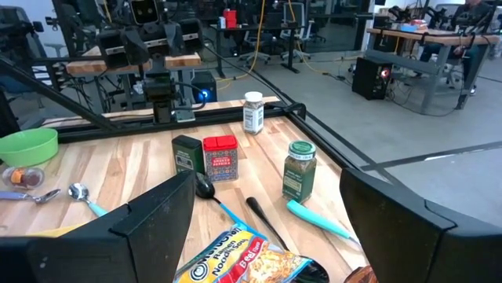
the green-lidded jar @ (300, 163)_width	5.1cm
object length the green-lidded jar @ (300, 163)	10.6cm
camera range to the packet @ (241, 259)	30.1cm
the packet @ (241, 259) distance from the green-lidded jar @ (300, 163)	18.2cm
